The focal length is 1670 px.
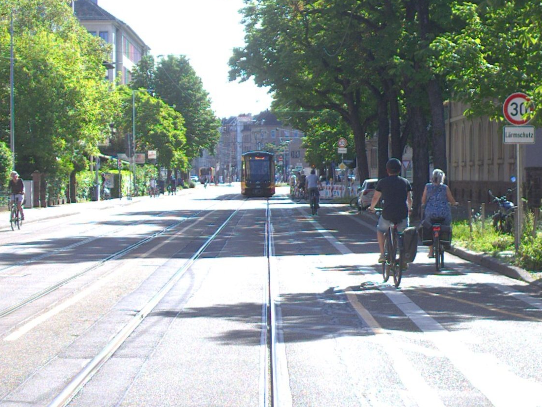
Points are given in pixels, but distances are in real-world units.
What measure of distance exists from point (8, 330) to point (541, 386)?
5826mm

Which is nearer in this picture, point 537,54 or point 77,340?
point 77,340

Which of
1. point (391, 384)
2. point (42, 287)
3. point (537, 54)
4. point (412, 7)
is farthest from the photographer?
point (412, 7)

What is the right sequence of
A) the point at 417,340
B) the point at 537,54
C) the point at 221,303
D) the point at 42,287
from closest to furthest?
the point at 417,340 → the point at 221,303 → the point at 42,287 → the point at 537,54

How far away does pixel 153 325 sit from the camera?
16.6 metres

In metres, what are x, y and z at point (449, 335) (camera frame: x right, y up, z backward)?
(1.64, -1.21, -15.35)

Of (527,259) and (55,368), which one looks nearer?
(55,368)

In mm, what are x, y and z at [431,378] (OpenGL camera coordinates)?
(1169, -1269, -12138)

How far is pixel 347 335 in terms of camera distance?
15.5 meters

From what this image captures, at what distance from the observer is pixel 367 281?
76.5 ft

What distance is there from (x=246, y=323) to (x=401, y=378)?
4564 mm

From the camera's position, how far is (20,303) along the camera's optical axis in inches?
762

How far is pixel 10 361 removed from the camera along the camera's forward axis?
1324 centimetres

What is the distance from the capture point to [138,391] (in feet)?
38.2

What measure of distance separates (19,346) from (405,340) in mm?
3398

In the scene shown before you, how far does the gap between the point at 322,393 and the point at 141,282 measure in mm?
11687

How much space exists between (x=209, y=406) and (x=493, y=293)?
11013 millimetres

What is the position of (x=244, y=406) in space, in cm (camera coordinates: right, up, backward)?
(-17, -129, -1070)

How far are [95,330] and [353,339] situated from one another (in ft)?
8.14

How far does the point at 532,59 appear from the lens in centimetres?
3321

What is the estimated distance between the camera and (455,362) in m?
13.2

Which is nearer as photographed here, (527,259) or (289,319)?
(289,319)

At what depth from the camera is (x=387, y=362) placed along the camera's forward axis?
1323cm
